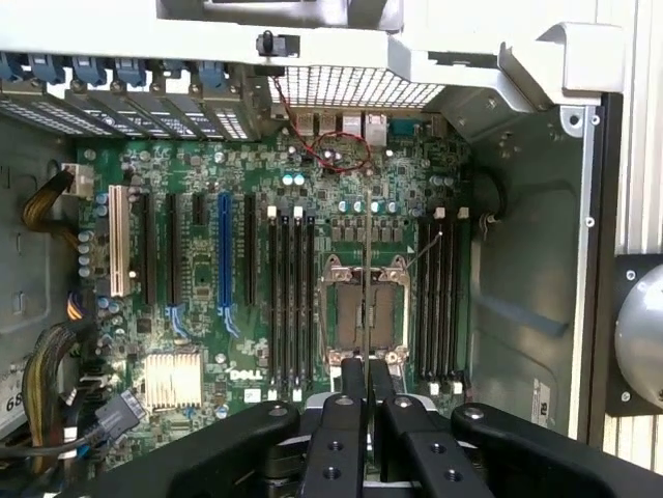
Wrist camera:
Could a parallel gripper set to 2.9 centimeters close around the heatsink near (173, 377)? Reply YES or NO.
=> NO
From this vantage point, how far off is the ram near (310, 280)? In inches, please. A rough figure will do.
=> 13 inches
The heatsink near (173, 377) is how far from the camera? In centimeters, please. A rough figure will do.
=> 33 centimeters
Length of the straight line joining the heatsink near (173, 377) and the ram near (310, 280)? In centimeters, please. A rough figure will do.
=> 14 centimeters
